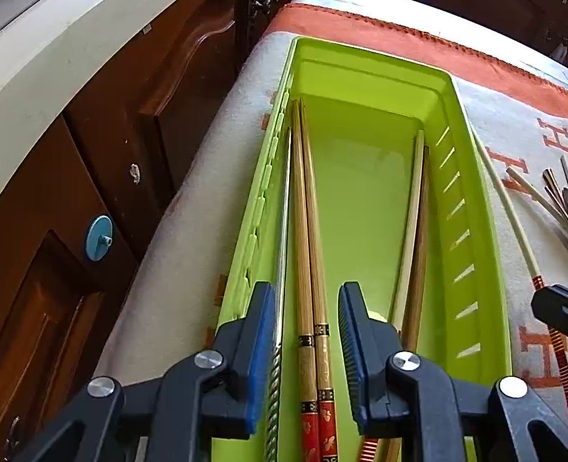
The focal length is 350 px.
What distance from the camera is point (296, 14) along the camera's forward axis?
32.3 cm

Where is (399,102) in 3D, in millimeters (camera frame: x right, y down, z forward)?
(86, -95, 243)

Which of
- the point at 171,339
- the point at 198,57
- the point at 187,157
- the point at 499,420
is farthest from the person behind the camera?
the point at 187,157

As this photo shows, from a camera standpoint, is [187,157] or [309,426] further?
[187,157]

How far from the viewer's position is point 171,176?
1.197ft

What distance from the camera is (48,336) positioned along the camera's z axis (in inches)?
8.03

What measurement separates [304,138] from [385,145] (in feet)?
0.191

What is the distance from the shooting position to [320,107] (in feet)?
0.800

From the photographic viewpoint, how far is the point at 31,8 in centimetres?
13.5

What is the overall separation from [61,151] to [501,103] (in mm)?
376

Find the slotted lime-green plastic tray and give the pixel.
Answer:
(479, 291)

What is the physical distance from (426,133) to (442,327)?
0.469 feet

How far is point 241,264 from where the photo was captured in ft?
0.431

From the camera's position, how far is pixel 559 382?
154 millimetres

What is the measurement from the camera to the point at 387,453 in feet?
0.439

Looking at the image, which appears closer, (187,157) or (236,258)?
(236,258)

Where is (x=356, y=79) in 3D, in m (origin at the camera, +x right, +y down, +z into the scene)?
(0.052, -0.109, 0.235)

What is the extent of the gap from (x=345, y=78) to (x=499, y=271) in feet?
0.562
